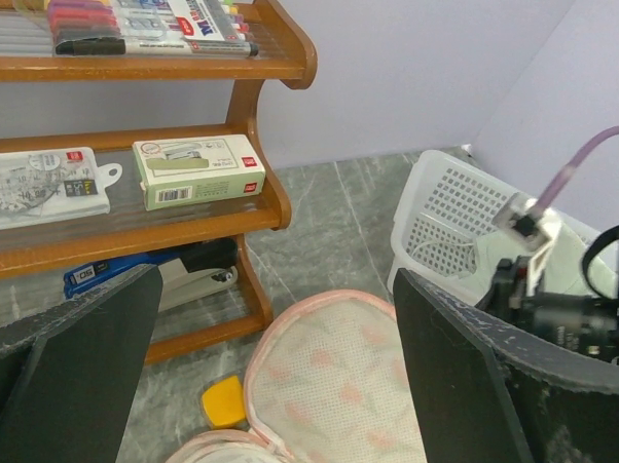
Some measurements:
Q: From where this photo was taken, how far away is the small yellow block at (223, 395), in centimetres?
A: 44 centimetres
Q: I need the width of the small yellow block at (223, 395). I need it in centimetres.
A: 4 centimetres
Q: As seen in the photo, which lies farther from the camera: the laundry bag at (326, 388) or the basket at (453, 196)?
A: the basket
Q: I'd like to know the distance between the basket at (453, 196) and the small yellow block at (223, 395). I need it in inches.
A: 19 inches
